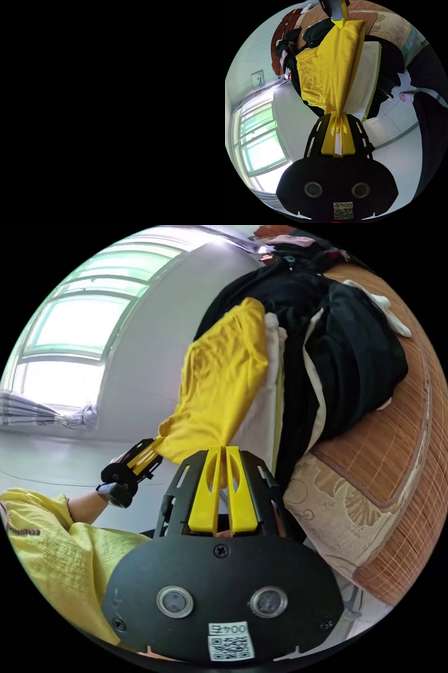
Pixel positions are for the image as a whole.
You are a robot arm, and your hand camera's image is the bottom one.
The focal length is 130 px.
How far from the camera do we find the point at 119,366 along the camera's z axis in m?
0.677

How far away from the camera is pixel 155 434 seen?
3.846 feet

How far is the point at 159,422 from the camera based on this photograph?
1131mm

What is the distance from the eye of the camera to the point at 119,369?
692 mm

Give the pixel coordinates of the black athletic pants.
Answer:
(355, 351)

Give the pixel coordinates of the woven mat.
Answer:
(396, 449)

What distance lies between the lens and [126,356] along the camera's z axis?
26.17 inches

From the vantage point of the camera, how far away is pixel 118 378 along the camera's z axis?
725 millimetres

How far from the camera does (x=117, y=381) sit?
0.732 metres
